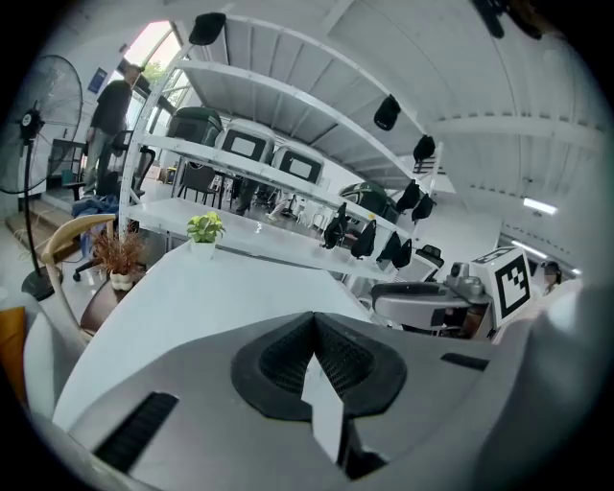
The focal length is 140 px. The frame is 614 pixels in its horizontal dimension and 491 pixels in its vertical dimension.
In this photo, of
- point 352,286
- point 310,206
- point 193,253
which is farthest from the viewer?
point 310,206

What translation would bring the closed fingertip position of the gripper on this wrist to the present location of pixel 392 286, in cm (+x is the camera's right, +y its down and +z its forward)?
(10.8, 0.6, 7.1)

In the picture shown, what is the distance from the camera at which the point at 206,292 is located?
298 mm

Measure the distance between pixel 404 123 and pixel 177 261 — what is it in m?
1.56

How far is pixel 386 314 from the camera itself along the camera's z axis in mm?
135

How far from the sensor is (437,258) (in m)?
1.87

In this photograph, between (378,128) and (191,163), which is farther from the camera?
(378,128)

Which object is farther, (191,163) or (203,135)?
(191,163)

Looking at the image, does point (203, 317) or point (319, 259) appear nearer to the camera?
point (203, 317)

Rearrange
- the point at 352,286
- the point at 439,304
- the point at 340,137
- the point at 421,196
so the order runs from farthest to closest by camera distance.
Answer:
1. the point at 352,286
2. the point at 421,196
3. the point at 340,137
4. the point at 439,304

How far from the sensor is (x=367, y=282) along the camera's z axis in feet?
5.72

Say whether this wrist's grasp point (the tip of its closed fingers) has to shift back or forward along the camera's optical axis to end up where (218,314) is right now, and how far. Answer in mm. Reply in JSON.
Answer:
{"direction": "forward", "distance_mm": 148}

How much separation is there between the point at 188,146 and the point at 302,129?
76.8cm

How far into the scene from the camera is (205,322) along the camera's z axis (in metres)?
0.22

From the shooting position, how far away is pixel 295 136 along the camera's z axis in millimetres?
1038

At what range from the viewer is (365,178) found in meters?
1.39

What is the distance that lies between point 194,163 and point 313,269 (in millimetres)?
1269

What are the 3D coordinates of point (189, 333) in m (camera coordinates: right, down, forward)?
(-0.212, 0.159, 0.186)

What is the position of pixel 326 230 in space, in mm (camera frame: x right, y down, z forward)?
(91, -70, 769)

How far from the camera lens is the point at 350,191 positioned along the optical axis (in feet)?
3.53

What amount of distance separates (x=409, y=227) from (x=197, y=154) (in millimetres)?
1605

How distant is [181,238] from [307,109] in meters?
0.94

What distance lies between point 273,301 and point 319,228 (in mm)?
4147

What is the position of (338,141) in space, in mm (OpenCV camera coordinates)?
(197, -711, 873)

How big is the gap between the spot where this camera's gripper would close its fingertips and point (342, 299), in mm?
449

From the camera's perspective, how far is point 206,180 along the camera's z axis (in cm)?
147.7

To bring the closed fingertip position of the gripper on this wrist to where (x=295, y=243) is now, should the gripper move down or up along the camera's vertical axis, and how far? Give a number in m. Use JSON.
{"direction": "up", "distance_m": 0.057}
